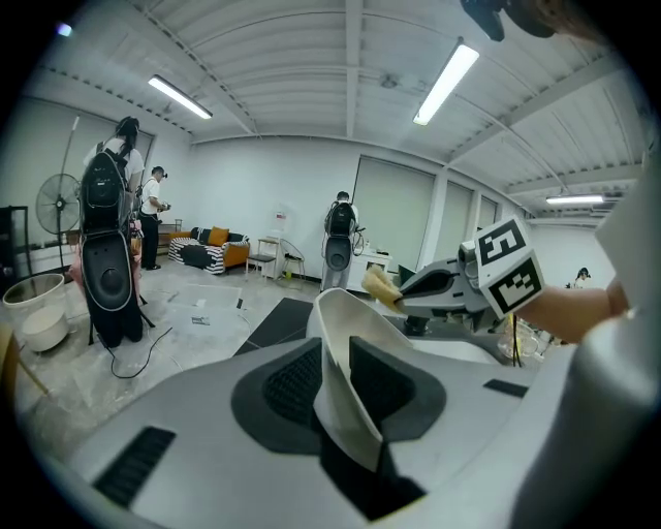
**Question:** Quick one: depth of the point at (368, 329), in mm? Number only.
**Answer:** 311

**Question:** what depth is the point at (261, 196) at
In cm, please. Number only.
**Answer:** 275.0

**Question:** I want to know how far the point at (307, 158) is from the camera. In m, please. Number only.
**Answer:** 2.611

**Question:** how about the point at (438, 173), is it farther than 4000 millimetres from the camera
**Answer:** No

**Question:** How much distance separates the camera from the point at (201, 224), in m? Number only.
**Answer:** 2.879

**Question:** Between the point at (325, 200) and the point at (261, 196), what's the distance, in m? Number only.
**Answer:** 1.269

